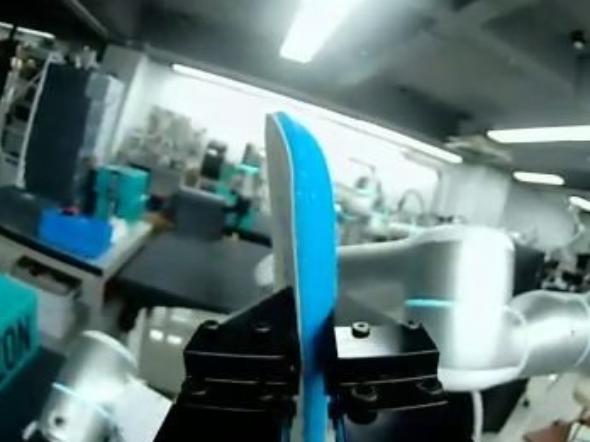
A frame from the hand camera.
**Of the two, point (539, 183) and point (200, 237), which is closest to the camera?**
Point (200, 237) is nearer.

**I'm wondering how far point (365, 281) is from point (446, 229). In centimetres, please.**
Somewhere around 12 cm.

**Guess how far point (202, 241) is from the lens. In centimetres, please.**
Roughly 231 cm.

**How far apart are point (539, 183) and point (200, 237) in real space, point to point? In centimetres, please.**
Close to 572 cm.

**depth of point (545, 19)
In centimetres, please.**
Roughly 218 cm from the viewpoint.

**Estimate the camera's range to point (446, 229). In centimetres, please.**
Looks like 35 cm.

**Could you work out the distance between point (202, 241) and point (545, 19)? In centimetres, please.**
Just about 333 cm.

